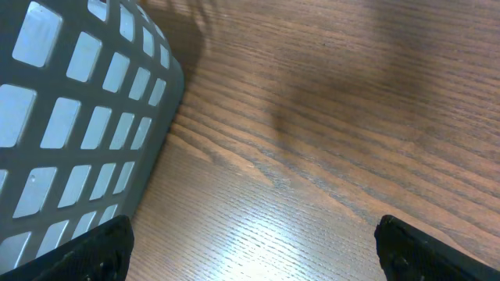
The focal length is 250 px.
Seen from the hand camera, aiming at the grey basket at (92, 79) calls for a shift up.
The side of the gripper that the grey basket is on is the left.
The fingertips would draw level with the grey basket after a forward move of 2.1 inches.
